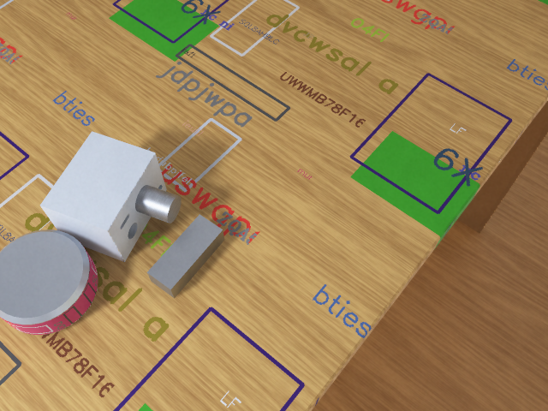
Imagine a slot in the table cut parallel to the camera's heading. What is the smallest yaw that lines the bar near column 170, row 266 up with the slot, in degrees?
36
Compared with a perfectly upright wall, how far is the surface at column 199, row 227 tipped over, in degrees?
90
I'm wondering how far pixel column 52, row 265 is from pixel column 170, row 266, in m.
0.096
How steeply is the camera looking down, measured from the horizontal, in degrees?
60
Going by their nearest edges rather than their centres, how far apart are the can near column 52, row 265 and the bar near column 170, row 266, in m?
0.045
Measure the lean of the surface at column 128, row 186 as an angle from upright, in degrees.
89
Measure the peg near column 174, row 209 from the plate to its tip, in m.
0.031
